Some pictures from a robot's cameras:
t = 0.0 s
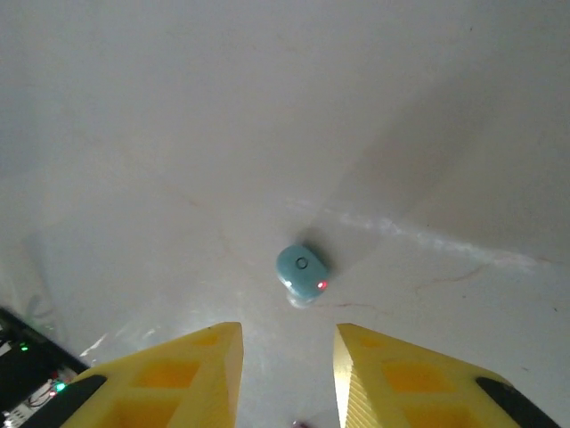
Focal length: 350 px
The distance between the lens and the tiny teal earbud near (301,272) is 12.6 centimeters.
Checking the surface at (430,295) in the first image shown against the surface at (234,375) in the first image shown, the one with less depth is the surface at (234,375) in the first image shown.
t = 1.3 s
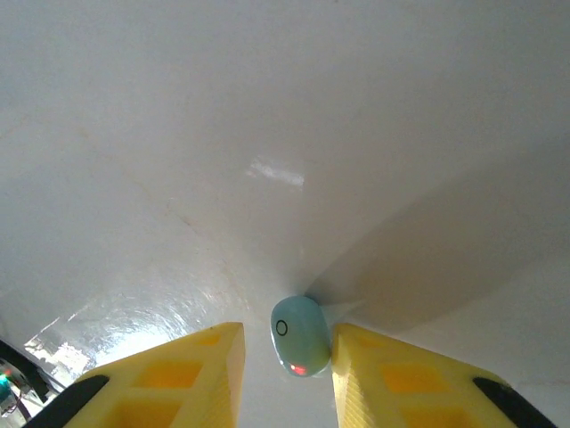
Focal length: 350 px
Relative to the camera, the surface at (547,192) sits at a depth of 6.0 centimeters.
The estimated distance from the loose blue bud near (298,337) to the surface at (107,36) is 9.2 centimeters.
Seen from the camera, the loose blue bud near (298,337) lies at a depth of 9.3 centimeters.
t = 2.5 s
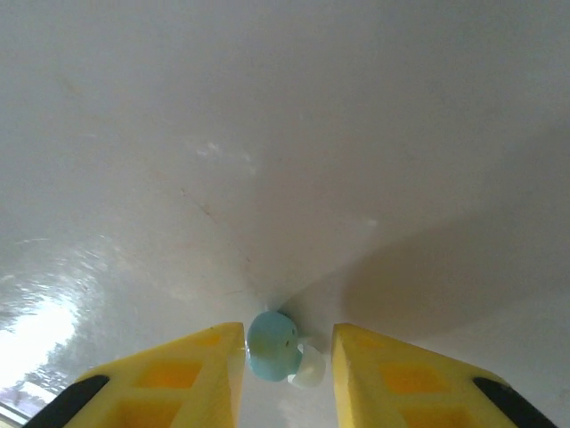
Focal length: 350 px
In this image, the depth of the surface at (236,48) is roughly 6.6 centimeters.
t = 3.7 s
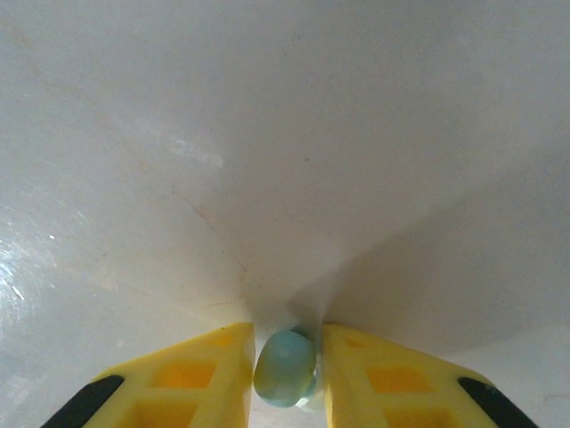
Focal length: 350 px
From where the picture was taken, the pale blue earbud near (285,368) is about 8.3 centimeters away.
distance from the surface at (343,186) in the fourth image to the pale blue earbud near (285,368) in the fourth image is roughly 4.6 centimeters
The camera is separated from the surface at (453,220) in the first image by 10.1 centimeters.
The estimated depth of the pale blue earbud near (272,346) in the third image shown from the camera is 9.1 centimeters.
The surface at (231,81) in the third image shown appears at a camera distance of 6.9 centimeters.
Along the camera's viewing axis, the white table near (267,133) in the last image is 6.3 centimeters out.
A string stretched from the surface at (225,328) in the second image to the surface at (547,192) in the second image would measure 7.2 centimeters.
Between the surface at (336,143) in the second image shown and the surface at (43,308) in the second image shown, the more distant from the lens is the surface at (43,308) in the second image shown.
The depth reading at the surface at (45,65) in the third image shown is 8.2 centimeters.
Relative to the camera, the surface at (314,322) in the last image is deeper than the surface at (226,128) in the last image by 2.5 centimeters.
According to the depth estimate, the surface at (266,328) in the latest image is 9.3 centimeters from the camera.
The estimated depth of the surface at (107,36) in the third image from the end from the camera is 8.8 centimeters.
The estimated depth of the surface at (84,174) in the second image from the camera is 12.5 centimeters.
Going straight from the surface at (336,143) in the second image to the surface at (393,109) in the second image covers 1.4 centimeters.
